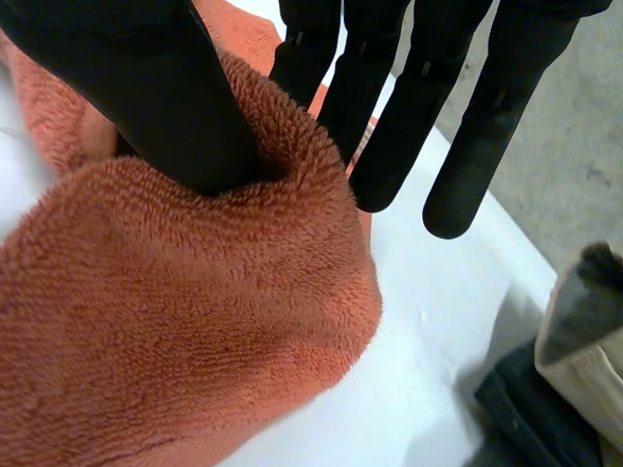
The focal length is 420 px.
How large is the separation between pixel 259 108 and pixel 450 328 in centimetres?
20.7

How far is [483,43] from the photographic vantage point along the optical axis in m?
0.496

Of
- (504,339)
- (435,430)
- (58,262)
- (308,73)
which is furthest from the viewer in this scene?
(504,339)

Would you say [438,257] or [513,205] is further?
[513,205]

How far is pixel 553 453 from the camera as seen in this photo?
17.0cm

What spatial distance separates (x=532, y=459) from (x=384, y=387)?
68mm

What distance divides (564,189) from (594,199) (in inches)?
1.39

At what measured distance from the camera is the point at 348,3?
0.406 ft

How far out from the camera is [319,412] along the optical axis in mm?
164

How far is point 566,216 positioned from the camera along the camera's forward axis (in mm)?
523

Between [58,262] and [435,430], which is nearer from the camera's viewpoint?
[58,262]

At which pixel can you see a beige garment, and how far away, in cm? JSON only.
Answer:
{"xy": [608, 353], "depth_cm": 14.9}

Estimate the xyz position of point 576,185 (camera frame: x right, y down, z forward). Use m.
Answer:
(0.330, -0.060, 0.508)

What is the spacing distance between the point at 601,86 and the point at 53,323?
0.575 metres

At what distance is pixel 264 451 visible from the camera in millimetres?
145

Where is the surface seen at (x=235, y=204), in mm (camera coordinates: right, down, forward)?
(-16, -6, 90)

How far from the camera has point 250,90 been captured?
90 mm

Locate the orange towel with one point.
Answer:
(175, 321)

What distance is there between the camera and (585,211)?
0.511m
